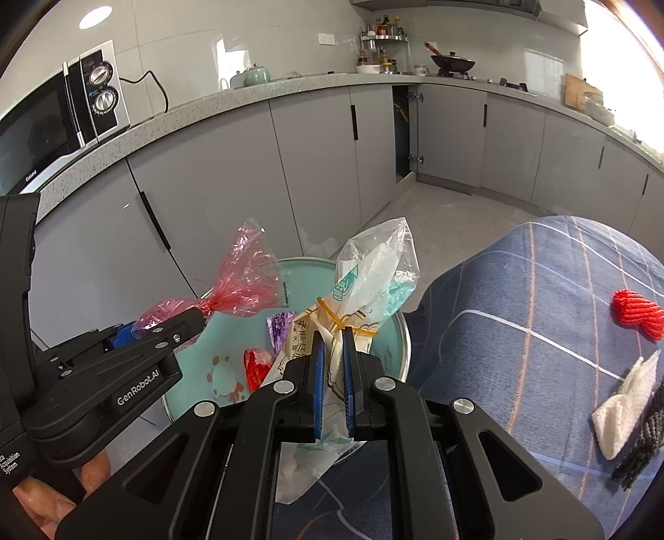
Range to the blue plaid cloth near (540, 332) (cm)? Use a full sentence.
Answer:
The estimated depth of the blue plaid cloth near (540, 332) from the camera is 14.7cm.
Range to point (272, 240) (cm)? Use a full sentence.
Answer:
The estimated depth of point (272, 240) from the camera is 76.4cm.
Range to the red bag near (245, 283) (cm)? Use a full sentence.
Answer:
The estimated depth of the red bag near (245, 283) from the camera is 17.7cm.
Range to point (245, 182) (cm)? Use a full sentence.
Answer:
The estimated depth of point (245, 182) from the camera is 60.6cm.
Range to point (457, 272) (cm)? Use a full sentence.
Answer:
The estimated depth of point (457, 272) from the camera is 26.2cm.
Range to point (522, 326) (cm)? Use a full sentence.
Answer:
The estimated depth of point (522, 326) from the camera is 15.5cm.
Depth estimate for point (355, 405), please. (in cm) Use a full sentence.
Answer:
The camera sees point (355, 405) at a depth of 7.0cm.
